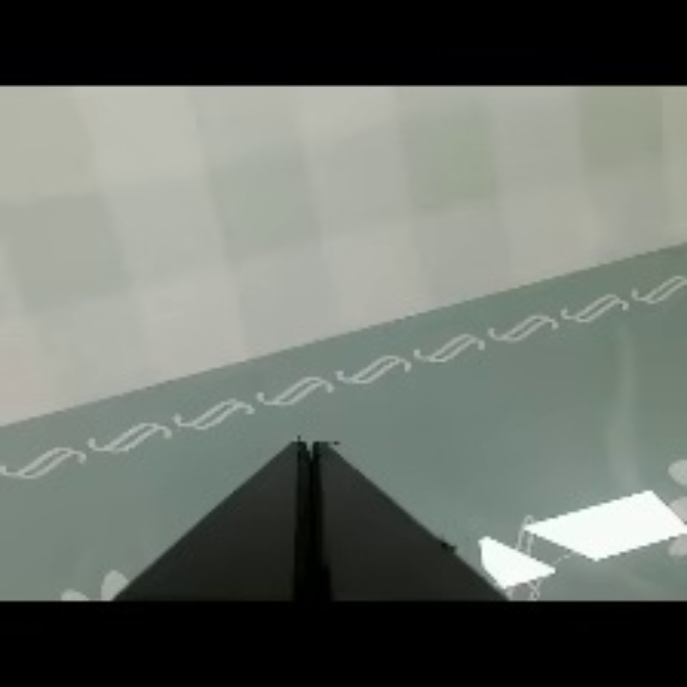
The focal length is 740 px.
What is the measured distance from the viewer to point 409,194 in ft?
0.998

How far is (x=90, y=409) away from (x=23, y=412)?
26 mm

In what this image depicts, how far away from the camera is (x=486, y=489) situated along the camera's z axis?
0.341m

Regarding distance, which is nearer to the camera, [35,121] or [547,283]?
[35,121]

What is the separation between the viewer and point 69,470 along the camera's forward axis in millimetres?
299

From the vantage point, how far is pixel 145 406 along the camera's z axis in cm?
30.1

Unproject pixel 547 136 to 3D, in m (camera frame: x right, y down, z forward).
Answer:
(0.096, -0.093, 0.312)

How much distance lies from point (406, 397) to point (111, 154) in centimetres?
15.6

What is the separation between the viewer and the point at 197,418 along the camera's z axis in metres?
0.306

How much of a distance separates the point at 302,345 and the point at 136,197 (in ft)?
0.290

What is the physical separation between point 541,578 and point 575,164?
195 mm

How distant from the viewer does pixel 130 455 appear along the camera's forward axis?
303 millimetres

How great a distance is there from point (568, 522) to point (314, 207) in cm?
19.5

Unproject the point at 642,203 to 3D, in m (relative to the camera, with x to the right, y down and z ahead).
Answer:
(0.144, -0.068, 0.329)

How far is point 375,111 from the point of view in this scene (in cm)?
29.2

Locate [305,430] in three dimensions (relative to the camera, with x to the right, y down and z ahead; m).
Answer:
(-0.006, 0.033, 0.317)

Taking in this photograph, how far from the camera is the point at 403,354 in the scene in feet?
1.049

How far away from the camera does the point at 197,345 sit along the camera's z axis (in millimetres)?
300

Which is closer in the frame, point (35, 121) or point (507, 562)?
point (35, 121)

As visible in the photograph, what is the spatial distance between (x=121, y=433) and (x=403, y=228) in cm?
14.4

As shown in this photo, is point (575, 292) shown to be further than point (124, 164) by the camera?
Yes
